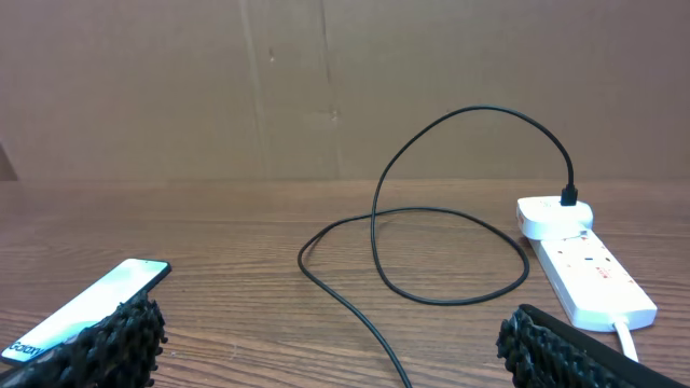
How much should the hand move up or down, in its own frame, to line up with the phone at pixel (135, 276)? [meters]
Go 0.201 meters down.
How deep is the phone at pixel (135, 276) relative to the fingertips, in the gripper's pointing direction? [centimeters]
The phone at pixel (135, 276) is 27.3 centimeters ahead.
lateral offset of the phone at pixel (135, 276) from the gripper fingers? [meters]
That's 0.257 meters to the left.
